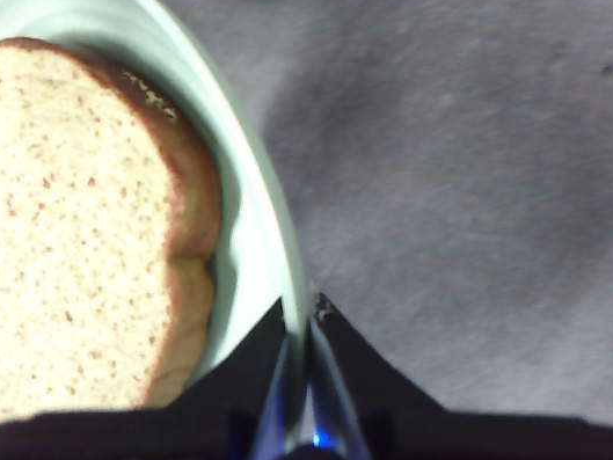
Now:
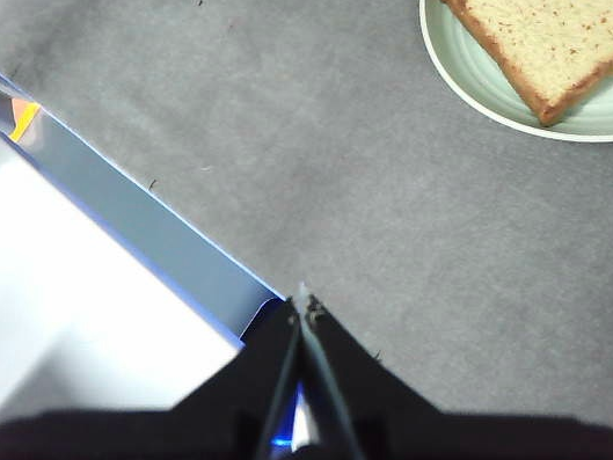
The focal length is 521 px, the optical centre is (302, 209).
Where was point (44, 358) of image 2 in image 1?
out of view
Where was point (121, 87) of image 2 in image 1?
hidden
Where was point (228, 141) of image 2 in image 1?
hidden
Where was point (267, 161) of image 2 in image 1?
hidden
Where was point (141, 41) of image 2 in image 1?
hidden
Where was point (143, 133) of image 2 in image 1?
hidden
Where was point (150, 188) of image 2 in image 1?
hidden
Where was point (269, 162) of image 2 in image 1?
hidden
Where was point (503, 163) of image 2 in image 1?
[504, 278]
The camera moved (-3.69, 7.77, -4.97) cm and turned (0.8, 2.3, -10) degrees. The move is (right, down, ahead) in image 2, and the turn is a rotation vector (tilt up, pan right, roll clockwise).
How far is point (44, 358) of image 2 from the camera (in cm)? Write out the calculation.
Same point in image 1: out of view, so can't triangulate
Depth: about 39.6 cm
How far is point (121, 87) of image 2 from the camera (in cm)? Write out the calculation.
Same point in image 1: hidden, so can't triangulate
Depth: about 43.7 cm
